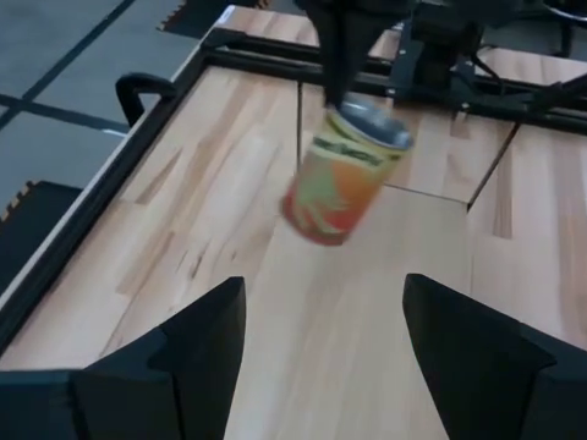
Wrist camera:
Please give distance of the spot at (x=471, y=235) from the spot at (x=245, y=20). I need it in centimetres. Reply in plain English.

The 3D distance between the spot at (x=471, y=235) and the spot at (x=245, y=20) comes to 56.3 cm.

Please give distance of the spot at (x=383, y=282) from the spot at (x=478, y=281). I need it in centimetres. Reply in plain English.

The 3D distance between the spot at (x=383, y=282) and the spot at (x=478, y=281) comes to 12.7 cm.

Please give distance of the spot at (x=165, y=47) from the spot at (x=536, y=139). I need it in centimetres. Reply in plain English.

The 3D distance between the spot at (x=165, y=47) and the spot at (x=536, y=139) comes to 220.6 cm.

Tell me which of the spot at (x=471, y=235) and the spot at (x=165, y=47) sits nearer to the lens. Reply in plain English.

Of the spot at (x=471, y=235) and the spot at (x=165, y=47), the one in front from the camera's view is the spot at (x=471, y=235).

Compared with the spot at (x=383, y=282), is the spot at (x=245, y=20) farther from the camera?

Yes.

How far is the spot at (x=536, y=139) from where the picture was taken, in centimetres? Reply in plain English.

Seen from the camera, the spot at (x=536, y=139) lies at a depth of 56.9 cm.

